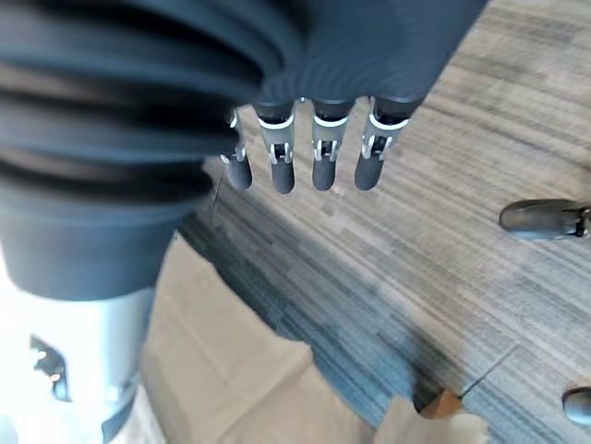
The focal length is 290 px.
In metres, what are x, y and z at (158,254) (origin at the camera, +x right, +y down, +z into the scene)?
(-0.033, 0.005, 0.079)

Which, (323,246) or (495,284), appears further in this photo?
(323,246)

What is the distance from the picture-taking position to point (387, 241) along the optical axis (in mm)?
697

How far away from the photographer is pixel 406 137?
2.151 feet

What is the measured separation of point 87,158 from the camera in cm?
5.6

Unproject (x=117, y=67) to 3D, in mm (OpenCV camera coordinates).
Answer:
(-27, -27, 47)

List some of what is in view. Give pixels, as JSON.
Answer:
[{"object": "beige bed skirt", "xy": [232, 371]}]

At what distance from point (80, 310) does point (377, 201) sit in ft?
2.29

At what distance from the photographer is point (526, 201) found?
21.26 inches

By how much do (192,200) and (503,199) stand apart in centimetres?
66.7

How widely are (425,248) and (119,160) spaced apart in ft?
2.26

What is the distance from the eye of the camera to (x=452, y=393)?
633 millimetres

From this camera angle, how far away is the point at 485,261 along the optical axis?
0.58 meters

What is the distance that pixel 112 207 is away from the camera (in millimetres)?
60

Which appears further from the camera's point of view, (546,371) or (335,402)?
(546,371)

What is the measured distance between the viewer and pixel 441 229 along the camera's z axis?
0.63 m

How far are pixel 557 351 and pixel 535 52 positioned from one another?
546 millimetres

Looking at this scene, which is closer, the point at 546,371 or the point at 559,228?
the point at 559,228
